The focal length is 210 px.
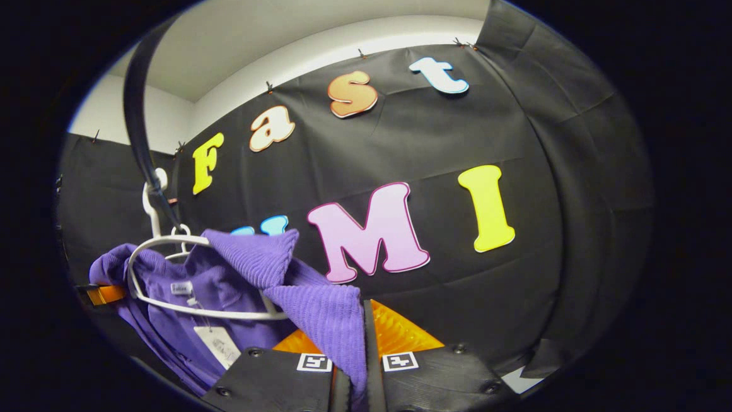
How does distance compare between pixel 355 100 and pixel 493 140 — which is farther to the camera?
pixel 355 100

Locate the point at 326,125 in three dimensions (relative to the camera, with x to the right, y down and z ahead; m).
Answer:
(-0.140, -0.338, 0.677)

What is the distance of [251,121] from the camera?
0.757 meters

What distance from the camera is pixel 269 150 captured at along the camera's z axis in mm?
708

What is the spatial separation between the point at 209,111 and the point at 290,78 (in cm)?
123.0

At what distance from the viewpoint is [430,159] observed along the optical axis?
575mm

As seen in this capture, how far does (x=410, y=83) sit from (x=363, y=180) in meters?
0.494

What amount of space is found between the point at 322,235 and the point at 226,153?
0.660m

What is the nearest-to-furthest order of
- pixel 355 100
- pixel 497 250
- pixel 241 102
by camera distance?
pixel 497 250 < pixel 355 100 < pixel 241 102

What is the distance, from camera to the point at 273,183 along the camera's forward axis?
0.681 m

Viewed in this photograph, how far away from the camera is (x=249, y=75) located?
1235 millimetres

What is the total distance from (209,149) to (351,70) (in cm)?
84.4

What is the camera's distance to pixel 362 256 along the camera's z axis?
574 millimetres

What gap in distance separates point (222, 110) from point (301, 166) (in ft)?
4.442

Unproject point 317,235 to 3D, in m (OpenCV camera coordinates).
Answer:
(-0.152, 0.106, 0.615)

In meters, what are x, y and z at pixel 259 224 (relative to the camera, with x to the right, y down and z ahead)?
(-0.394, 0.080, 0.669)

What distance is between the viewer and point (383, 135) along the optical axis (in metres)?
0.633

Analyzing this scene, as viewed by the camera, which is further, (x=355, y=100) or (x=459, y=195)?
(x=355, y=100)

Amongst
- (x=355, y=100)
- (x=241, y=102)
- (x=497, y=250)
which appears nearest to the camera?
(x=497, y=250)

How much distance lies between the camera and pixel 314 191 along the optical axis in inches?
25.28

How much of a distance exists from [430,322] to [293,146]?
0.833 m

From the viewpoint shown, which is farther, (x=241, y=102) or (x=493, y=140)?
(x=241, y=102)

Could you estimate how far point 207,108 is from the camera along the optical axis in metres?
1.287
